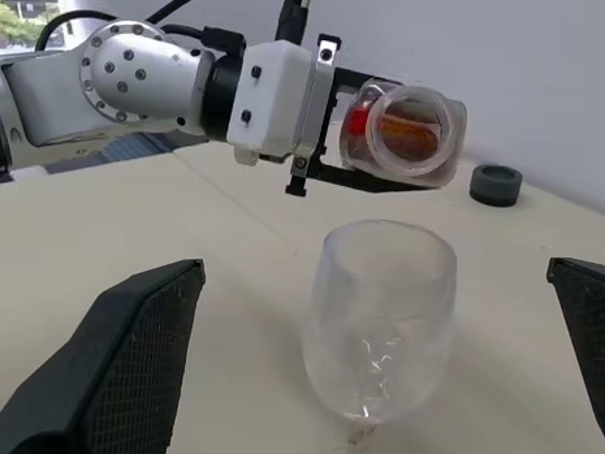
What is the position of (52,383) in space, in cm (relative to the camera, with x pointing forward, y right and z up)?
(6.3, -3.0, -1.9)

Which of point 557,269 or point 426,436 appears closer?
point 557,269

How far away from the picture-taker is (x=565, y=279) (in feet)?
0.316

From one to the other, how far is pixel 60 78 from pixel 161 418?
0.787 ft

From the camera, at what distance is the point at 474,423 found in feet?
1.105

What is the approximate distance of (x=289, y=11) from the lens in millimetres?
239

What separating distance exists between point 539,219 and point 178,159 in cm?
47.7

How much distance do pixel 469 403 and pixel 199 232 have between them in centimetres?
32.3

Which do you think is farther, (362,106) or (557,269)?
(362,106)

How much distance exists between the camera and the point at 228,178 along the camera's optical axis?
0.671 m

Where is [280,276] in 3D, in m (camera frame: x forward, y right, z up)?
(0.484, -0.020, -0.047)

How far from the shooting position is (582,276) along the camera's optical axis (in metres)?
0.090

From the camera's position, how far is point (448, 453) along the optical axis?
1.044 feet

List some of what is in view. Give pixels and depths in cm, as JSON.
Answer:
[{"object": "tipped bottle", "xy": [406, 134], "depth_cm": 23.5}]

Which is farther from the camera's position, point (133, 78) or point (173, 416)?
point (133, 78)

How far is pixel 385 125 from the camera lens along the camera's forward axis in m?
0.234

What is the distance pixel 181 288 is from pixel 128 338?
0.073 ft

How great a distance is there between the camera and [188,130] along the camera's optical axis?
0.280m
